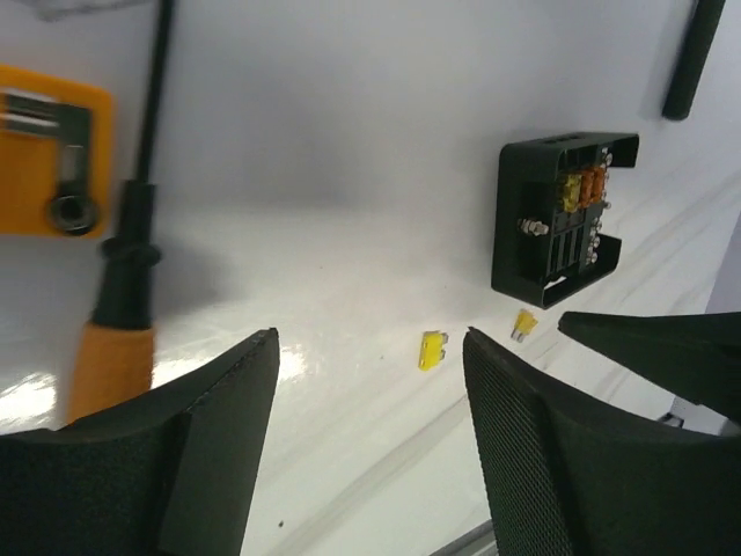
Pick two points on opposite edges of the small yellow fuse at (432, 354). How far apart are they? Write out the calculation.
Actual size ≈ 2.1 cm
Opposite edges: (430, 369), (436, 332)
Apparent size = sqrt((436 - 430)^2 + (369 - 332)^2) = 37 px
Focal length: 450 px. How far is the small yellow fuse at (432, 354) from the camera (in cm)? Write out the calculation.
Distance from the camera = focal length * actual size / apparent size = 450 * 2.1 / 37 = 25.5 cm
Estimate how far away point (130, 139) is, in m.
0.128
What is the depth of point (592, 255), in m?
0.272
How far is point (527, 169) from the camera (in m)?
0.223
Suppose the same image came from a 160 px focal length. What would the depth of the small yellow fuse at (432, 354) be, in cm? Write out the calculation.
Distance from the camera = focal length * actual size / apparent size = 160 * 2.1 / 37 = 9.1 cm
